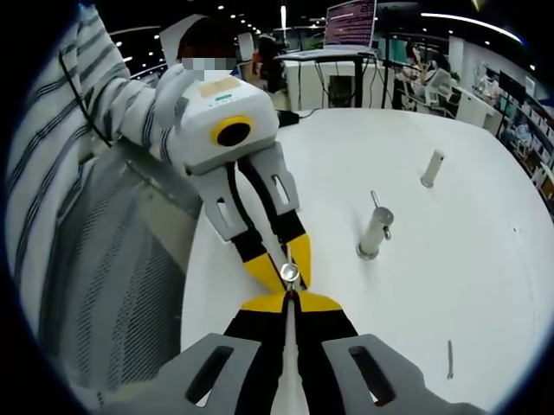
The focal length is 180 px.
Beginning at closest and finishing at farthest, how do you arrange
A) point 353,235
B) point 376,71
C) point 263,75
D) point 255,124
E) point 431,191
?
point 255,124, point 353,235, point 431,191, point 376,71, point 263,75

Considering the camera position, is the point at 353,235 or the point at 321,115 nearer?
the point at 353,235

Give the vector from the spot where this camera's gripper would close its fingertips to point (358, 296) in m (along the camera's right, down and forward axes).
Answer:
(0.069, 0.023, 0.034)

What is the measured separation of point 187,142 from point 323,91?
201.2 centimetres

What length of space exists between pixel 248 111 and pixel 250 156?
2.22 inches

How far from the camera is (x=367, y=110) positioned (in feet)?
1.450

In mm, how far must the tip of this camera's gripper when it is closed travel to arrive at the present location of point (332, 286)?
64

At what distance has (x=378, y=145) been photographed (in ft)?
1.037

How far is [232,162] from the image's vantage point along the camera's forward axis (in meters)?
0.148

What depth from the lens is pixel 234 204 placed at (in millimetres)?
143

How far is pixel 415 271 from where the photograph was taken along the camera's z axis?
0.161 m

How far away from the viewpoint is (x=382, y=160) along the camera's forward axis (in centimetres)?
28.6

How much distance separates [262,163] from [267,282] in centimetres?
9.8

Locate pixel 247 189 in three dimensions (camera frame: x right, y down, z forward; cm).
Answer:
(-5.9, -3.4, 27.7)

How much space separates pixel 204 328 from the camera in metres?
0.153

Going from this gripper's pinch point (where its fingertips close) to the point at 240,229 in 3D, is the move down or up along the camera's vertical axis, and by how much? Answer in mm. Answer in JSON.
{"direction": "up", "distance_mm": 48}

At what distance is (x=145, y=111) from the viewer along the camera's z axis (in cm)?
15.8

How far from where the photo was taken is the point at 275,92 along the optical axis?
3.114 m

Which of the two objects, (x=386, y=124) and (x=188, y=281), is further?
(x=386, y=124)

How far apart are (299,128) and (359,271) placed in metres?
0.337

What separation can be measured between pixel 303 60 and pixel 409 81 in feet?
7.042

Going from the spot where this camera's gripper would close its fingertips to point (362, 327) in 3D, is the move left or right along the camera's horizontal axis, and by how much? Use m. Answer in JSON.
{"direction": "right", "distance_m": 0.069}

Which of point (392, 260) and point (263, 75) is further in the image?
point (263, 75)

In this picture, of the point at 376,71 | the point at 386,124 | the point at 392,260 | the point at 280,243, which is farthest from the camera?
the point at 376,71

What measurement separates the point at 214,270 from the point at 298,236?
117 mm

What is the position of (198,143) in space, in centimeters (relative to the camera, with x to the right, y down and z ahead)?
(-5.4, -4.3, 10.0)

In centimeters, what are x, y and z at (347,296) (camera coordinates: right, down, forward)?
(6.2, 8.4, 16.2)
